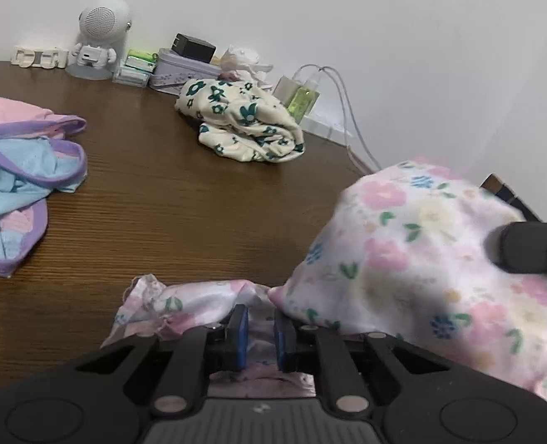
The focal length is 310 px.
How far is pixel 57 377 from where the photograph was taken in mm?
55

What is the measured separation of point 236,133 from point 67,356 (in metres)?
0.30

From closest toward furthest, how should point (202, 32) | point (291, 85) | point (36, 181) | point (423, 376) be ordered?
point (423, 376) < point (36, 181) < point (202, 32) < point (291, 85)

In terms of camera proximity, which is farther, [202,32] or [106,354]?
[202,32]

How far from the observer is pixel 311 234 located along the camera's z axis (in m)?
0.30

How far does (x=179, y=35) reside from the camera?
440 millimetres

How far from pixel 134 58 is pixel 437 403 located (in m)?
0.53

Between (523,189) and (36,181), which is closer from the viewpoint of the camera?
(36,181)

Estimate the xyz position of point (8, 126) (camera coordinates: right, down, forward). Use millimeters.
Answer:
(-190, -74, 156)

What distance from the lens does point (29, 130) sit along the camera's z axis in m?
0.17

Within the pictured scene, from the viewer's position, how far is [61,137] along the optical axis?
0.22 m

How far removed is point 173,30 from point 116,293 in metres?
0.49

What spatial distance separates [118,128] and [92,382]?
0.30m

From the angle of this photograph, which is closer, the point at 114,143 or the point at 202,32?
the point at 114,143

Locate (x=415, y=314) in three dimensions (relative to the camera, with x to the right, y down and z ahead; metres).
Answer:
(0.051, 0.033, 0.100)

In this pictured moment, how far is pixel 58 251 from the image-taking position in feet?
0.50

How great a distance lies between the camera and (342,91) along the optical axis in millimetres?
662

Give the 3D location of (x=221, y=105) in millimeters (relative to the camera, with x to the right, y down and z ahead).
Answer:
(-58, -132, 330)

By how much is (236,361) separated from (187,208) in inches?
6.67

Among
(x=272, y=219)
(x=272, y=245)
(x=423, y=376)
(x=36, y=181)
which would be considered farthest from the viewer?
(x=272, y=219)

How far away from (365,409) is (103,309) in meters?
0.14

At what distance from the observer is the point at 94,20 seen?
325 millimetres

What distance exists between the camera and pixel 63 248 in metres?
0.15
